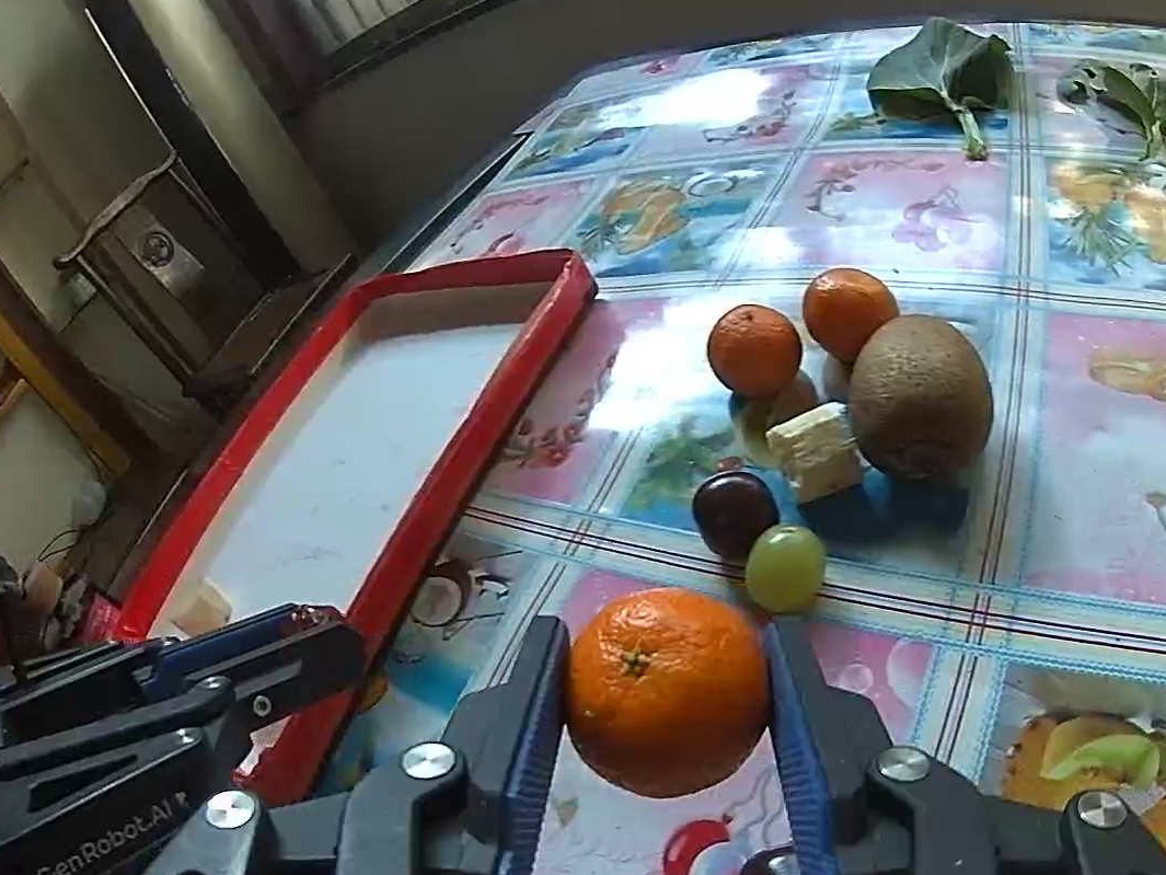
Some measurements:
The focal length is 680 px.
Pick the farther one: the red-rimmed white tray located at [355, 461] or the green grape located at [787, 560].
The red-rimmed white tray, I'd say.
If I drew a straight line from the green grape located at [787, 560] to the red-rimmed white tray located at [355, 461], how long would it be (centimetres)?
Close to 24.7 cm.
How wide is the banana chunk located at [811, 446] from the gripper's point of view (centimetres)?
Approximately 2.5 cm.
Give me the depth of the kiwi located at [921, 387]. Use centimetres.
19.0 cm from the camera.
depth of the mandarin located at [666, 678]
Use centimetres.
Looks like 10.2 cm.
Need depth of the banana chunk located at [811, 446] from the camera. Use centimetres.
The camera is 20.8 cm from the banana chunk located at [811, 446].
